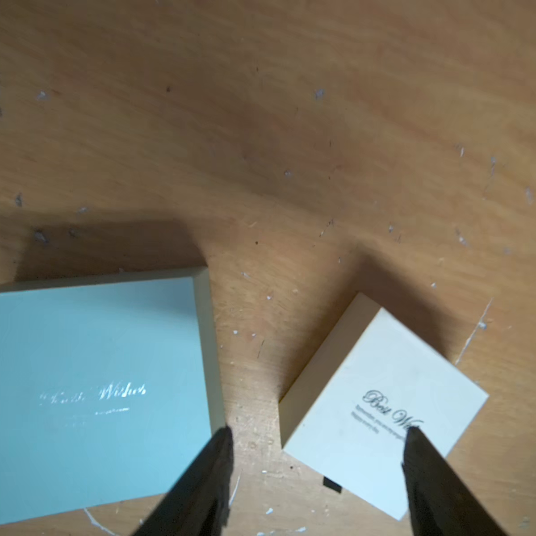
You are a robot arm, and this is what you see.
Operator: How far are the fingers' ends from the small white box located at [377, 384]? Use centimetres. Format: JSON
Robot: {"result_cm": 6.4}
